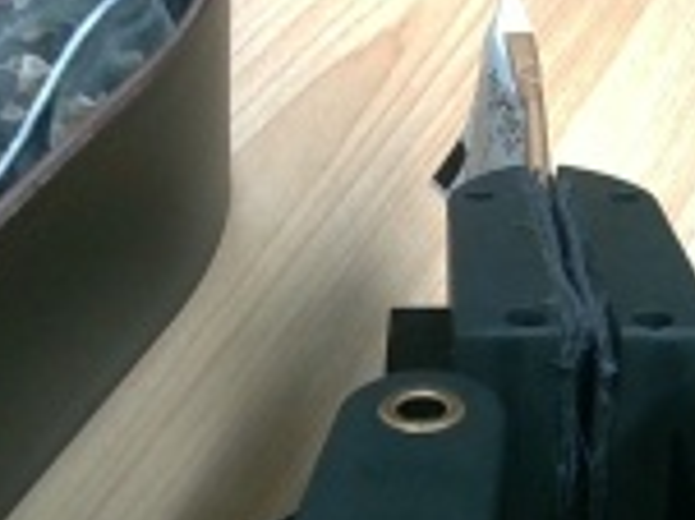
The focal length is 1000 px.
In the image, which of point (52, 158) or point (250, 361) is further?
point (250, 361)

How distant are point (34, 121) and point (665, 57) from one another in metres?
0.136

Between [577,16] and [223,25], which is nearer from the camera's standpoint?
[223,25]

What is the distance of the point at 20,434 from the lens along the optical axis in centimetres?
13.7

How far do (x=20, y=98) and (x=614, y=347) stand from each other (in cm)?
7.6

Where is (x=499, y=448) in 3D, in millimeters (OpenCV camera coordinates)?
(11, 14, 73)

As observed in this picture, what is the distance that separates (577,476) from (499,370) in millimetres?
13

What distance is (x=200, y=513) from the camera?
154 millimetres

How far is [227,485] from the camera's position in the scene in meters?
0.156

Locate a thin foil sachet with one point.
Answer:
(517,94)

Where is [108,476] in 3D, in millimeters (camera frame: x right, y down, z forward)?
(-35, 33, 155)

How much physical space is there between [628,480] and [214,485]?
0.085m

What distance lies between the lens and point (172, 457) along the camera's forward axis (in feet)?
0.516

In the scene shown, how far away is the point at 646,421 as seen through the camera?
3.30 inches

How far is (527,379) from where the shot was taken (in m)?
0.085

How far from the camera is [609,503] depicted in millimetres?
85

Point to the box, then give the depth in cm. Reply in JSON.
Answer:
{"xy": [154, 190], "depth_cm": 13.2}

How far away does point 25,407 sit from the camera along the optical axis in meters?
0.134

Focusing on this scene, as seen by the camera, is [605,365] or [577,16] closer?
[605,365]
